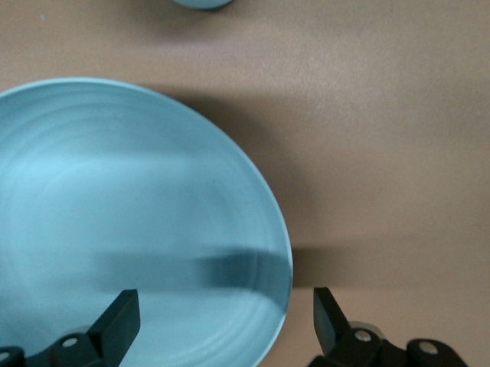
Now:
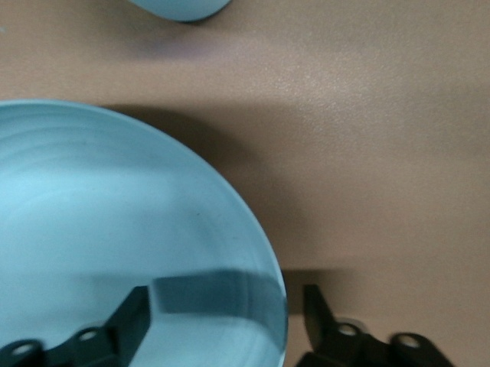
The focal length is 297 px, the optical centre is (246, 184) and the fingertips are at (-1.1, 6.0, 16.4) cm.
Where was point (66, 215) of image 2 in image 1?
[96, 186]
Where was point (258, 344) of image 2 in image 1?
[260, 309]
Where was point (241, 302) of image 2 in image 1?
[249, 276]
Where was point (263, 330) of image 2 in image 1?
[267, 298]
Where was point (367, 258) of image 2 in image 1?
[370, 236]
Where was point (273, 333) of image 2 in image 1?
[276, 301]
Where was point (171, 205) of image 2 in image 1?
[192, 177]
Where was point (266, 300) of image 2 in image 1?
[273, 273]
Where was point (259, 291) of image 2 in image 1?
[268, 267]
